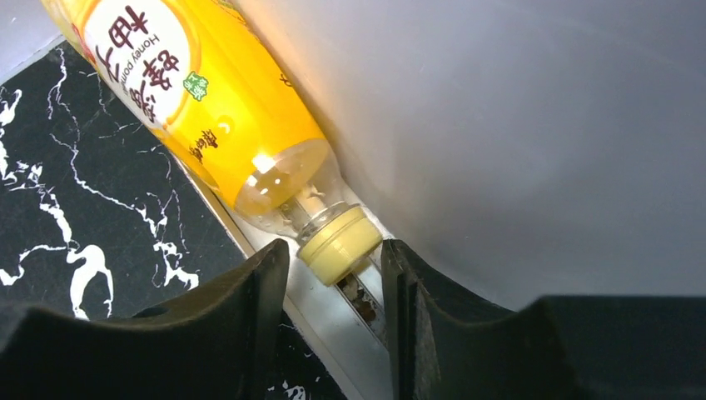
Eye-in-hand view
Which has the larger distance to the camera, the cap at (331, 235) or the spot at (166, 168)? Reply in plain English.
The spot at (166, 168), it's more distant.
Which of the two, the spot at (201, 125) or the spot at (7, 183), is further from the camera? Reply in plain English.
The spot at (7, 183) is the more distant one.
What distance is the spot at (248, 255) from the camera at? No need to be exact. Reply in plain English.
It's about 149 millimeters away.
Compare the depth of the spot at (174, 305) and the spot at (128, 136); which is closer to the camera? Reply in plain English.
Looks like the spot at (174, 305).
